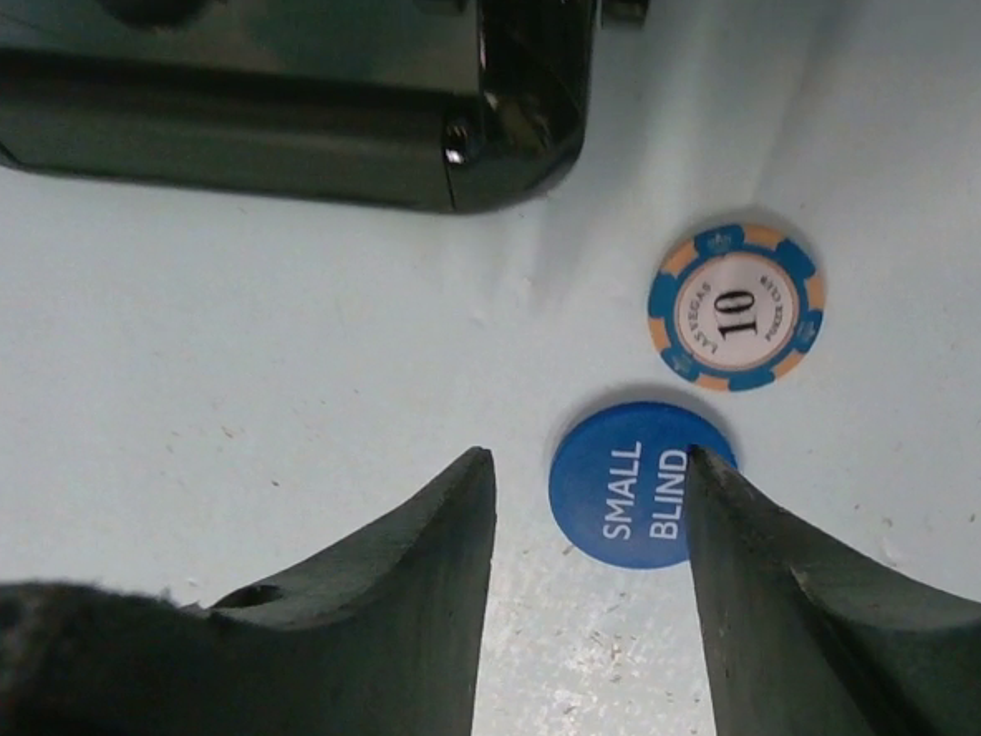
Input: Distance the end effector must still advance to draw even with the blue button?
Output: about 0.016 m
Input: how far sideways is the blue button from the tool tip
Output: 0.008 m to the right
